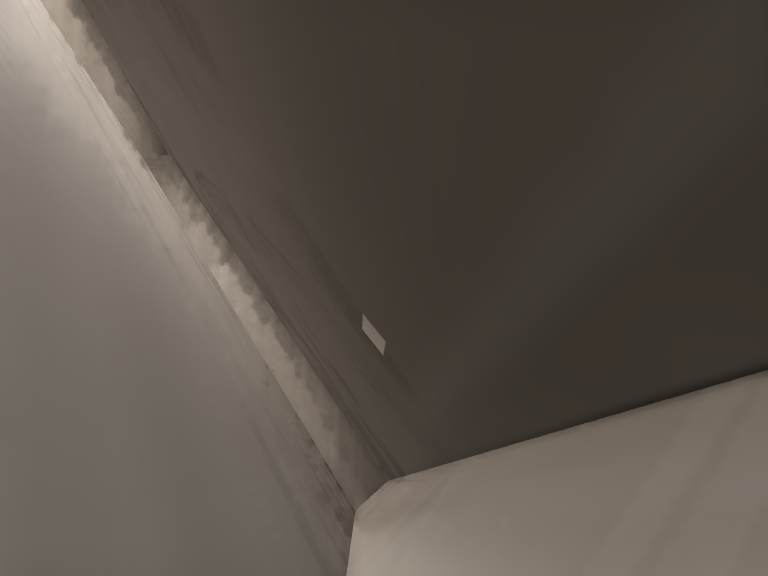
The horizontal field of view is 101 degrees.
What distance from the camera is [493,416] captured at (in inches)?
9.72

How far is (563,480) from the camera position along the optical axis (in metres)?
0.13

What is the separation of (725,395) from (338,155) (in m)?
0.24

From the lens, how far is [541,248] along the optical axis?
0.13 meters

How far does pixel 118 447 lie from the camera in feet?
0.30

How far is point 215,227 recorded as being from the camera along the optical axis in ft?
6.39

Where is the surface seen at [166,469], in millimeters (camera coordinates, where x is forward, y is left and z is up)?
(110, 75, -63)

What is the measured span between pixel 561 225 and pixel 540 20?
65mm

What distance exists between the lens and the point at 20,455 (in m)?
0.06

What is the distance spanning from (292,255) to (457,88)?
47.0cm

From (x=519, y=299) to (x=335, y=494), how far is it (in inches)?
31.41

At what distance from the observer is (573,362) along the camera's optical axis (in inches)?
5.97

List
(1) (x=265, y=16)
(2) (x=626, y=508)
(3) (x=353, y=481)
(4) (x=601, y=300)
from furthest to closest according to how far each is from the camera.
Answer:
(3) (x=353, y=481)
(1) (x=265, y=16)
(4) (x=601, y=300)
(2) (x=626, y=508)

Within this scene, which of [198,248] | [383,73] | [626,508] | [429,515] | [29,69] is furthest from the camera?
[198,248]

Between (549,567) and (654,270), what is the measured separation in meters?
0.10

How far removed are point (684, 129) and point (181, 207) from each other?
241.5cm

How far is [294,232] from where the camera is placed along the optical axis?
0.46 metres

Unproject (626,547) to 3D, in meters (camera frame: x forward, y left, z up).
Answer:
(0.076, -0.058, -0.062)

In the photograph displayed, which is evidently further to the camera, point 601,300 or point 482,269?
point 482,269

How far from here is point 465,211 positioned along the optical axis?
0.522 ft

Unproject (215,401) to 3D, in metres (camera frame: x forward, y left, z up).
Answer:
(0.224, 0.119, -0.080)

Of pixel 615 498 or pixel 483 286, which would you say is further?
pixel 483 286
